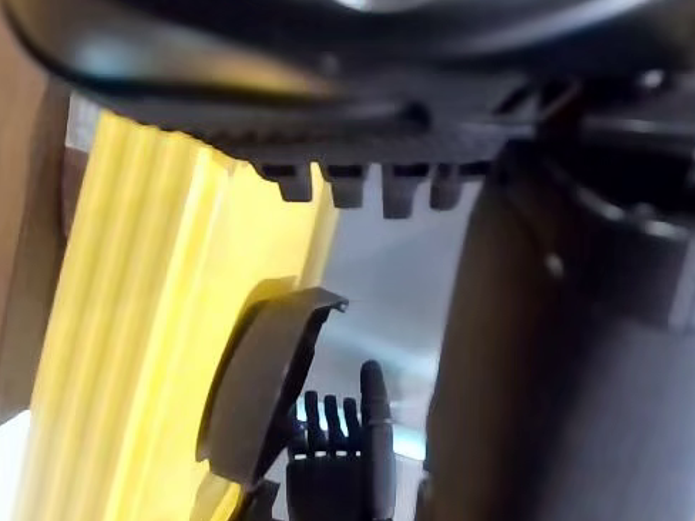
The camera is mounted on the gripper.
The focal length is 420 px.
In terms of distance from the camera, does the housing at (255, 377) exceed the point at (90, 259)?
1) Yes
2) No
1
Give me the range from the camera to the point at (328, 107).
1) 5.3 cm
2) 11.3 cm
1
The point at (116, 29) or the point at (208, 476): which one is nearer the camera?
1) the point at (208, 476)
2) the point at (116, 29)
2
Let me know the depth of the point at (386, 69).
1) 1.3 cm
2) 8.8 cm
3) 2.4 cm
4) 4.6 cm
4
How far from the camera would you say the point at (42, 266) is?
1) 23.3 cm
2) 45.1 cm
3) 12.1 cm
2
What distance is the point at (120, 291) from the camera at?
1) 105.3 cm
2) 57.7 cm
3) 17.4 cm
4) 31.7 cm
3
